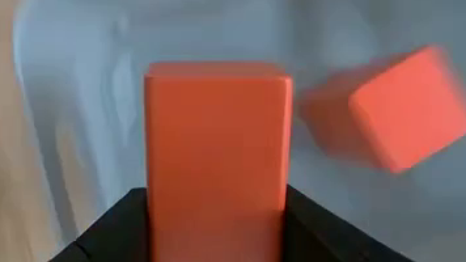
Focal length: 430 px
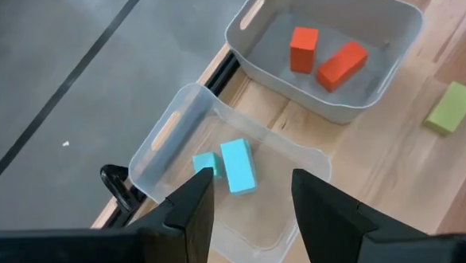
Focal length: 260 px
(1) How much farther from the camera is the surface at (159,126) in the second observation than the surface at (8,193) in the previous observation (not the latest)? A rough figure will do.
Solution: 11cm
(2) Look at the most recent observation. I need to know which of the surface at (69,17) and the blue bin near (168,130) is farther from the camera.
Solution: the surface at (69,17)
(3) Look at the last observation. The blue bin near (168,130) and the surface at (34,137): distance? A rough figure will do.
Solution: 161cm
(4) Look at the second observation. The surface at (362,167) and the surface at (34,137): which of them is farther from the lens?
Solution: the surface at (34,137)
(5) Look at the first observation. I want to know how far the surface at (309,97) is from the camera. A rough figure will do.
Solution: 18cm
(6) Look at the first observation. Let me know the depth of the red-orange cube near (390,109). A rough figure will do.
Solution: 14cm
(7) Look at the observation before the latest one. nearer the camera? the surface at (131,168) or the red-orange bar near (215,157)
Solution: the red-orange bar near (215,157)
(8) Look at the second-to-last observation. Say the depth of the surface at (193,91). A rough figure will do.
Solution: 8cm
